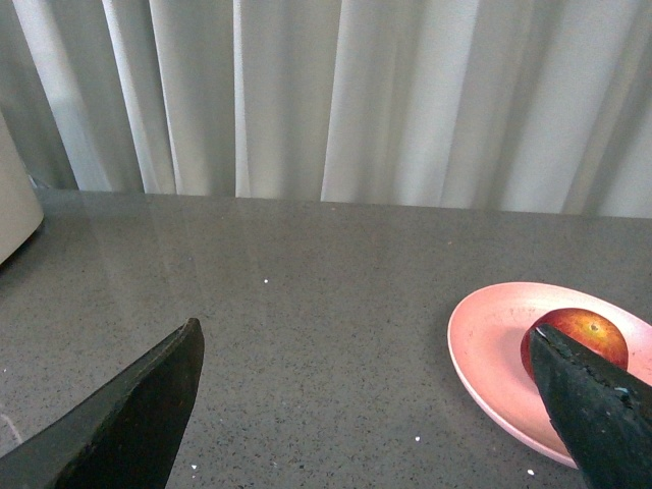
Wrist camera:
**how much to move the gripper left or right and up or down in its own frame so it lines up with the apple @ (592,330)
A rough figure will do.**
Move the gripper 0.22m right and 0.16m down.

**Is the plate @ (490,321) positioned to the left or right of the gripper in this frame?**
Right, judging by the image.

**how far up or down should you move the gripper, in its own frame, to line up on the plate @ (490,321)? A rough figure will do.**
Shift 0.23m down.

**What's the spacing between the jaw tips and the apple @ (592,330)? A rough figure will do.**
0.33m in a straight line.

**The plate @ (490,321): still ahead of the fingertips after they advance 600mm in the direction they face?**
no

